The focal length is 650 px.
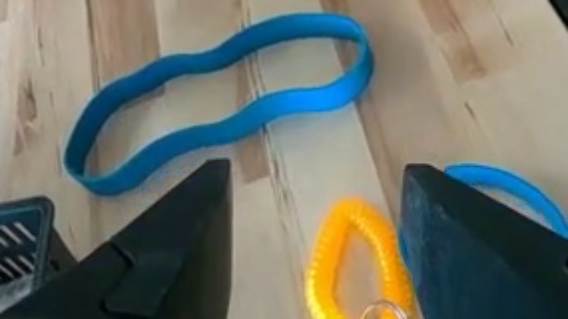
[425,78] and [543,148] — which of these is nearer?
[543,148]

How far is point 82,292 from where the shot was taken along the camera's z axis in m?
0.066

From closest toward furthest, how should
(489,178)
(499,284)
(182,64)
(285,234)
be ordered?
(499,284)
(489,178)
(285,234)
(182,64)

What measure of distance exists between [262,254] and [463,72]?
0.115 m

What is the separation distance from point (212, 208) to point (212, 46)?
9.87 inches

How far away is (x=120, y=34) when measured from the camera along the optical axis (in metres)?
0.352

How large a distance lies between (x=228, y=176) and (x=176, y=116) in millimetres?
217

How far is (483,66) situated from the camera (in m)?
0.276

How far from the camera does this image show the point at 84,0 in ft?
1.230

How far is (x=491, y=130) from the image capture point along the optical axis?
0.262 meters

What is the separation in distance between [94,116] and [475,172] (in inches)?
7.24

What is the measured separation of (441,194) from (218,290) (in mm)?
34

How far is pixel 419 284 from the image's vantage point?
100 mm

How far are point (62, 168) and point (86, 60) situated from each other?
0.220ft

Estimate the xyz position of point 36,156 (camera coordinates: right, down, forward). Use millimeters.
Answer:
(-127, -2, 328)

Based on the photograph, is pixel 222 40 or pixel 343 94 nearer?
pixel 343 94

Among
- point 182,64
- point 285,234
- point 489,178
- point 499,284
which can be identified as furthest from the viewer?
point 182,64

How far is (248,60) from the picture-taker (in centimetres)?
31.6

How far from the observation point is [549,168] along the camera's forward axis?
9.79 inches

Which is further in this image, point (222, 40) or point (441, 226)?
point (222, 40)

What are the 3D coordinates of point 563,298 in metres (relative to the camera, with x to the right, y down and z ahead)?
(0.027, 0.013, 0.066)

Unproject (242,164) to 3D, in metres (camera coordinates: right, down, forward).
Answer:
(-0.019, 0.002, 0.290)

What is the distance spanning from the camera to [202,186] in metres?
0.096
